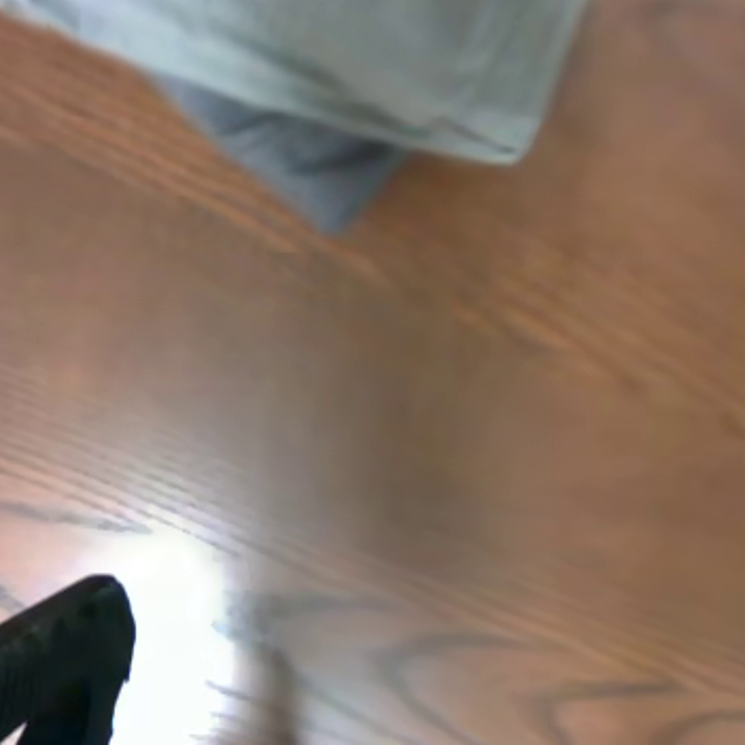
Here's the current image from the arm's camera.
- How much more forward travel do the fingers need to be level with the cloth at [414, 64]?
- Roughly 0.336 meters
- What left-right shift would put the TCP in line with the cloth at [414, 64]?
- Left 0.024 meters
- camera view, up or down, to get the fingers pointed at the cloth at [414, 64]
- Up
